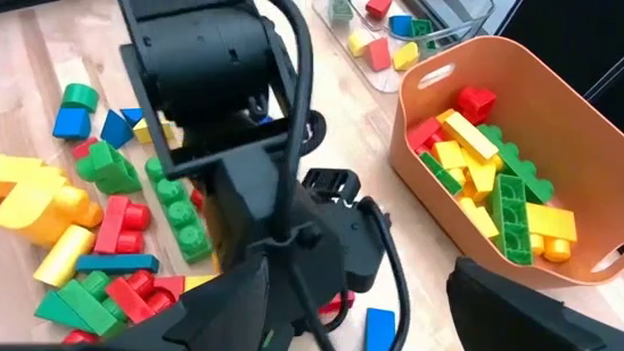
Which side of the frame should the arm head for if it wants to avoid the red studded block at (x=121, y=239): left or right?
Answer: right
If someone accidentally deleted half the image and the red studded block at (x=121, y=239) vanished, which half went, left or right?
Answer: left
